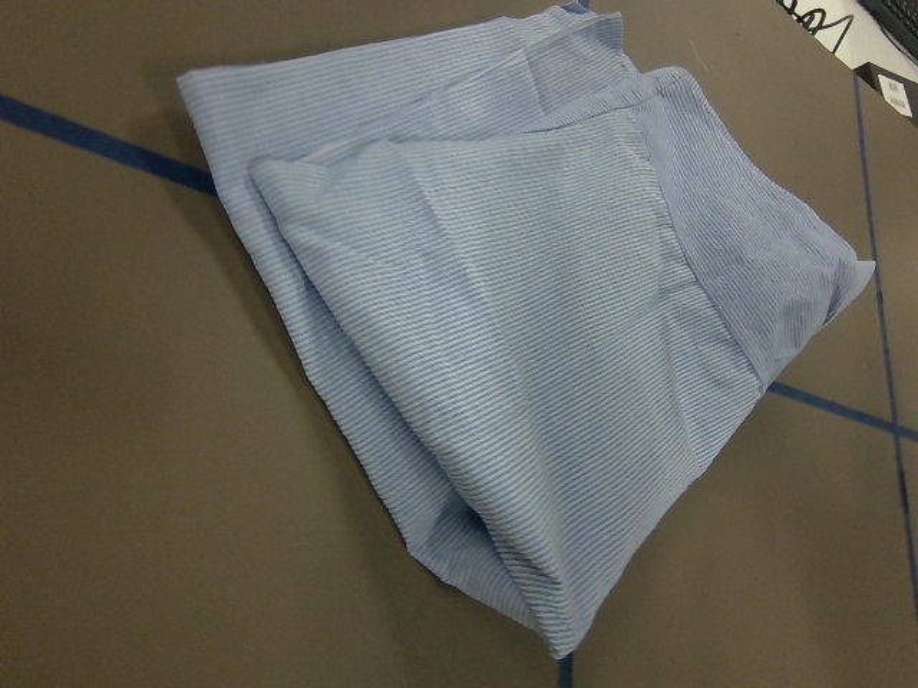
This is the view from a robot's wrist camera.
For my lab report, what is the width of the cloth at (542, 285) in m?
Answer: 0.321 meters.
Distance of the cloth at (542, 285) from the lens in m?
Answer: 0.371 meters.
